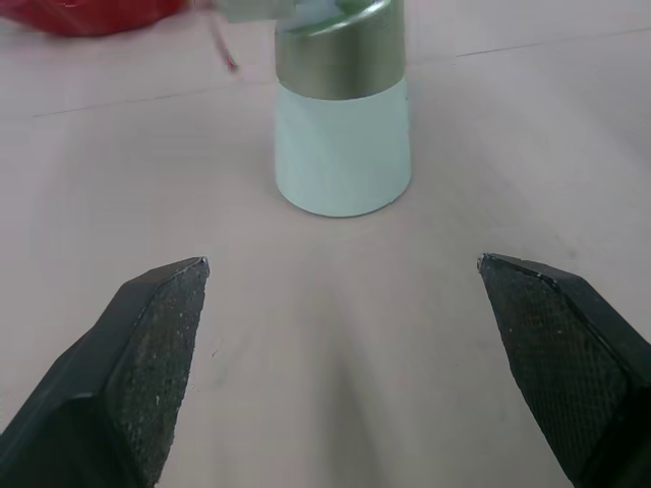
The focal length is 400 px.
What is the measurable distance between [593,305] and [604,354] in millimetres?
10

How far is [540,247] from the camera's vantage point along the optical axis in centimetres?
19.3

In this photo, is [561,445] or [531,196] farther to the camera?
[531,196]

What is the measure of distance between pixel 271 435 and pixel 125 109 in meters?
0.266

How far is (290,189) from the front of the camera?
8.52 inches

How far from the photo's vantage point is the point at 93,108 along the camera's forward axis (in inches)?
11.85

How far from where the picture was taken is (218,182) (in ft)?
0.770

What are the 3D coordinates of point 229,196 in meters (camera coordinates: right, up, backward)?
(-0.054, 0.026, -0.226)

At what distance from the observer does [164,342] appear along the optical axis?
0.242ft

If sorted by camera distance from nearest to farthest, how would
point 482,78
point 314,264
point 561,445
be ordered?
point 561,445
point 314,264
point 482,78

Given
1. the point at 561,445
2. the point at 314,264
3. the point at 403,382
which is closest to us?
the point at 561,445

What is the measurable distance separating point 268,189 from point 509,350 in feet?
0.551

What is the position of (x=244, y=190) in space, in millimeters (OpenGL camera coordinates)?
(-46, 30, -229)

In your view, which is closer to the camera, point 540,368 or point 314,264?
point 540,368

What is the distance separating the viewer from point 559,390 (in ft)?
0.233

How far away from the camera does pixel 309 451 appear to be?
13.5 centimetres

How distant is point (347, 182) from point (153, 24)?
341 millimetres

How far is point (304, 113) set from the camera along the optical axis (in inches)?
7.24

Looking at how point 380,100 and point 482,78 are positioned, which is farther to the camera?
point 482,78

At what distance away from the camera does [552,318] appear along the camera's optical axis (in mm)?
73

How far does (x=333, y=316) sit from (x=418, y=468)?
6.6cm

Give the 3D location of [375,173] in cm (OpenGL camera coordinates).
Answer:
(2.5, 3.5, -20.0)

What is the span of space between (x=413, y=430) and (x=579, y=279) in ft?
0.285
